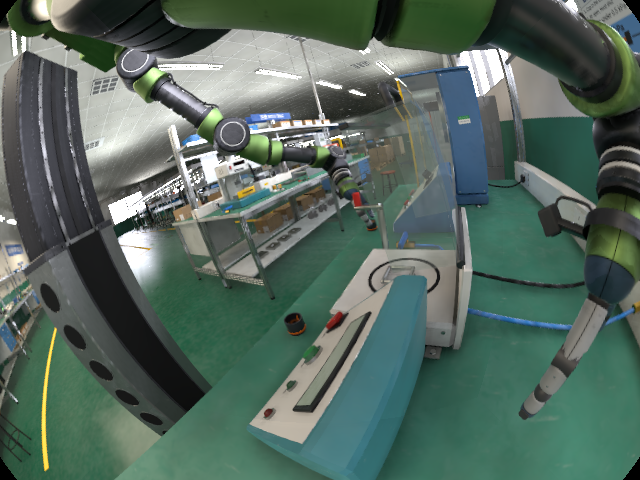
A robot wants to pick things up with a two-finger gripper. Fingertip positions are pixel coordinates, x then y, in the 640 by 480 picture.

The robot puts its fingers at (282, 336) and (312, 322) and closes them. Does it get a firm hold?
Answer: Yes

